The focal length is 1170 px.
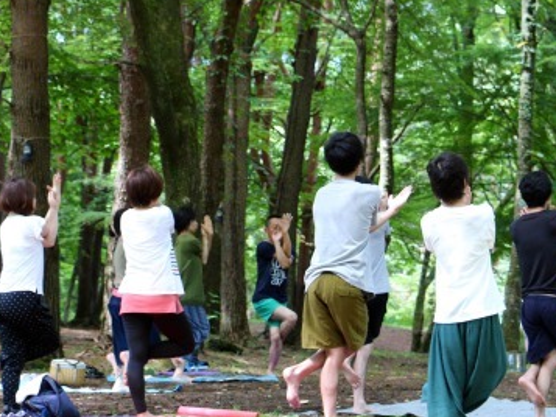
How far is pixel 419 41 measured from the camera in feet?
68.7

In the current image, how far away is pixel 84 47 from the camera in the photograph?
64.9 feet

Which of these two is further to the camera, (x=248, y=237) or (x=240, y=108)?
(x=248, y=237)

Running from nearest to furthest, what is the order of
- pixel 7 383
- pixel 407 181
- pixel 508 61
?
pixel 7 383
pixel 508 61
pixel 407 181

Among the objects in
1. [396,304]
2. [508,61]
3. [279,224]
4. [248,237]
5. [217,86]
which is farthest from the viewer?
[396,304]

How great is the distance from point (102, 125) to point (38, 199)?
7977mm

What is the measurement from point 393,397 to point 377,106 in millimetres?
12344

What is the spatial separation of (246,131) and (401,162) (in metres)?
8.83

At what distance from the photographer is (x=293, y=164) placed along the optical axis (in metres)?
20.9

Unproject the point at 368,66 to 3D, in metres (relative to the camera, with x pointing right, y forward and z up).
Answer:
(1.87, 24.19, 2.96)

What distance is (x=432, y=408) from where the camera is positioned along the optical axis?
20.3 feet

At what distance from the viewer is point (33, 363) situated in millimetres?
12965

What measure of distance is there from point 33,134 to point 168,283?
5279 millimetres

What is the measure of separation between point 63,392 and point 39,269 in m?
0.96

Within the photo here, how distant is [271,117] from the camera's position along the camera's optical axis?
27.6 m

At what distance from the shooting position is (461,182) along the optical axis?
634 centimetres

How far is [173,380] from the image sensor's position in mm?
11680

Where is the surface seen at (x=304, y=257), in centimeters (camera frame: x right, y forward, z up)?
(56, 2479, -104)

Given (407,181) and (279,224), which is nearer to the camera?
(279,224)

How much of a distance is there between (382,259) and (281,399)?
197 cm

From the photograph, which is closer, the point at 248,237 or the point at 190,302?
the point at 190,302

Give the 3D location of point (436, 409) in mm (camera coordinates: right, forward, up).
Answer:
(842, 6146, -1070)

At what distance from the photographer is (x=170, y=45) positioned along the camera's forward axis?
12.3 m
